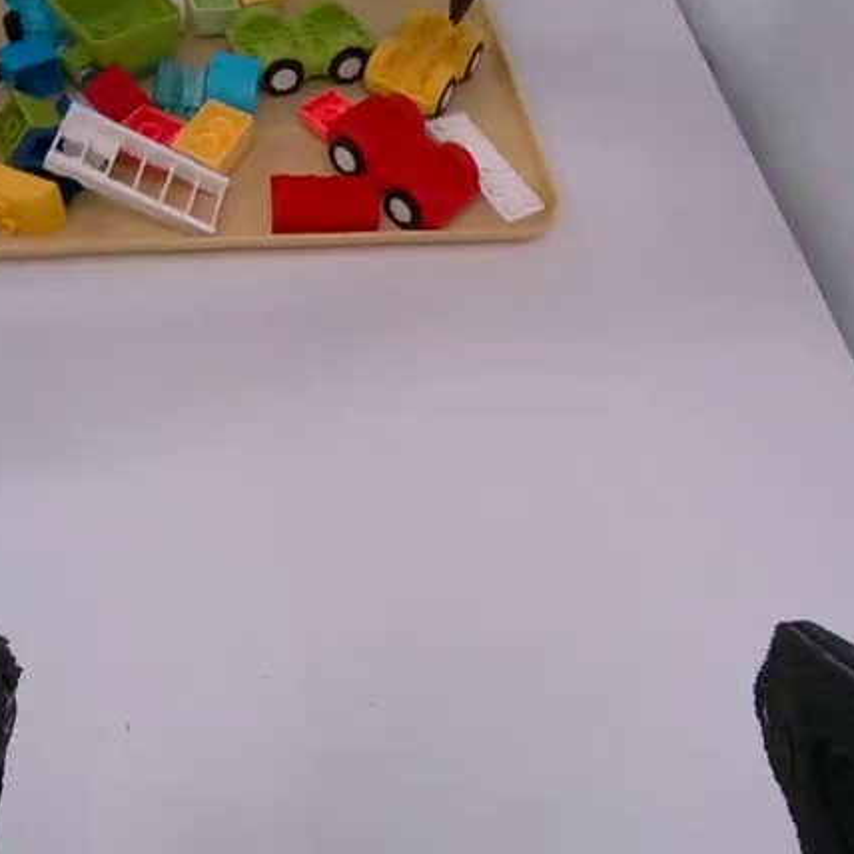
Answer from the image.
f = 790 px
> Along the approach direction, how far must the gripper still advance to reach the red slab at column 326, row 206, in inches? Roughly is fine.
15
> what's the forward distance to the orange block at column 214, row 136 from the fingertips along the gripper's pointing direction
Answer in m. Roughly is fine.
0.42
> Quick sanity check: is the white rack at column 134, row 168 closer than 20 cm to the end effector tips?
No.
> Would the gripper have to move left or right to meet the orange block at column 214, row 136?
left
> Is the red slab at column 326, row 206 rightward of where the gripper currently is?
No.
